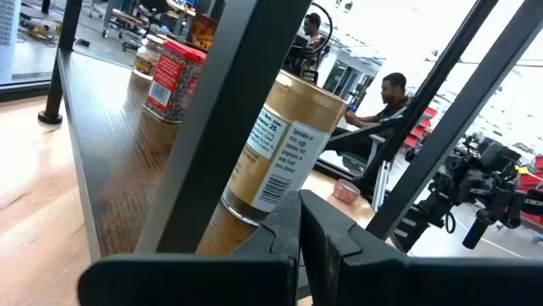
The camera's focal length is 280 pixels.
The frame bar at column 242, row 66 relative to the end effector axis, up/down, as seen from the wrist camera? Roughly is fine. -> 2 in up
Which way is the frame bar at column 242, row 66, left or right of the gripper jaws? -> Left
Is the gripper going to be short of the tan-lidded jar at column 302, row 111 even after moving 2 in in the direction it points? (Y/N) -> Y
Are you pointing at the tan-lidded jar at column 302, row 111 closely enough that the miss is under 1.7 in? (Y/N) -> Y
